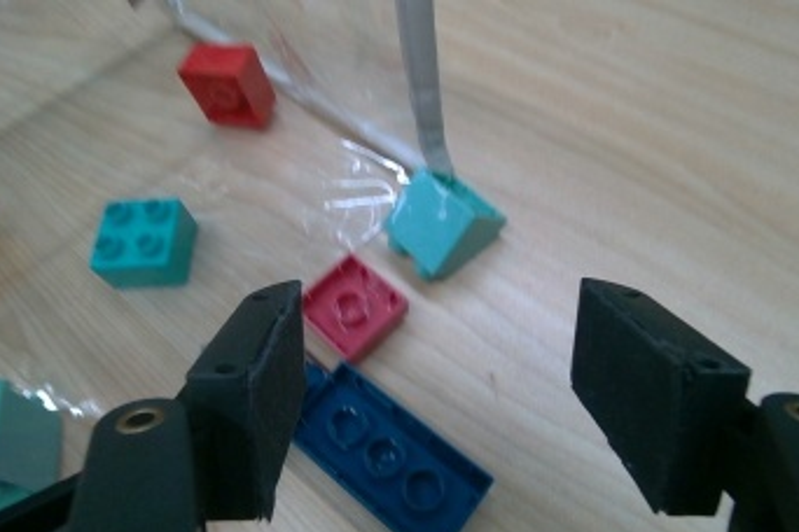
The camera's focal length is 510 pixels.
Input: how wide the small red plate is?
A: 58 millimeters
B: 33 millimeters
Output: B
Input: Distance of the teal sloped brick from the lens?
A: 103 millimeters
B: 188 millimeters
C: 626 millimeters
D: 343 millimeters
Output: B
